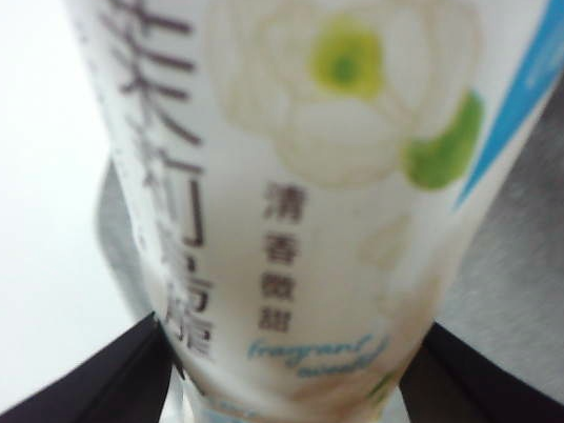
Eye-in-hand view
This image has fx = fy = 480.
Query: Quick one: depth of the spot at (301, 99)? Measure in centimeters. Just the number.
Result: 4.8
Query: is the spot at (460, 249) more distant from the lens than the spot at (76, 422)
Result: yep
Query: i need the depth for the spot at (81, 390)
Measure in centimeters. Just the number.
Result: 8.3
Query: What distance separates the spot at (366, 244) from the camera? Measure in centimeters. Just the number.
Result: 6.0
